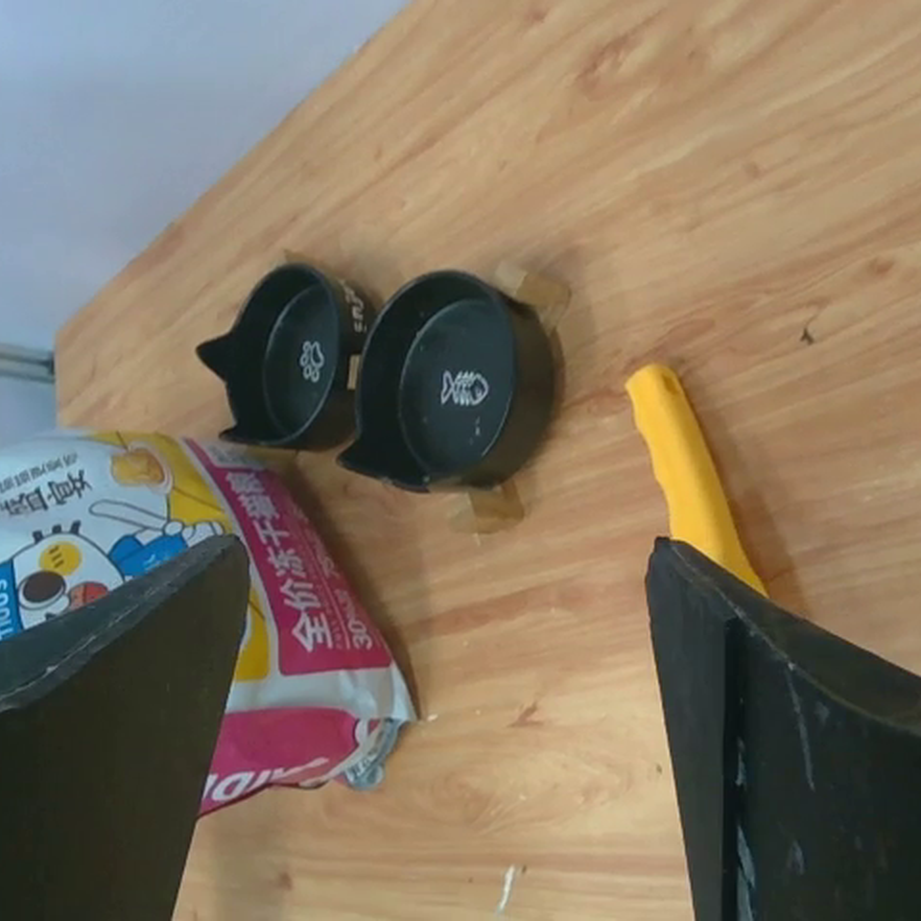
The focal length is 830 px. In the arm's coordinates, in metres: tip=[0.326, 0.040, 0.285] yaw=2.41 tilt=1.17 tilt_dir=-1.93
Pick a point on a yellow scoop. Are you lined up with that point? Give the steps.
Yellow scoop: at (666, 423)
Spot straight below the gripper: (878, 569)
Offset right in the image ≈ -0.084 m
Offset up in the image ≈ 0.071 m
Image right, in the arm's axes = (cos(yaw), sin(yaw)) = (cos(2.41), sin(2.41)) = (-0.744, 0.668)
Image up, in the arm's axes = (-sin(yaw), cos(yaw)) = (-0.668, -0.744)
Move = offset right · image right + offset up · image up = -0.084 · (-0.744, 0.668) + 0.071 · (-0.668, -0.744) = (0.015, -0.109) m
Target = tip + move = (0.326, 0.040) + (0.015, -0.109) = (0.341, -0.069) m
Distance to move = √(0.015² + (-0.109)²) = 0.110 m
Lined up (within 0.02 m)? 0.110 ≥ 0.02, so no
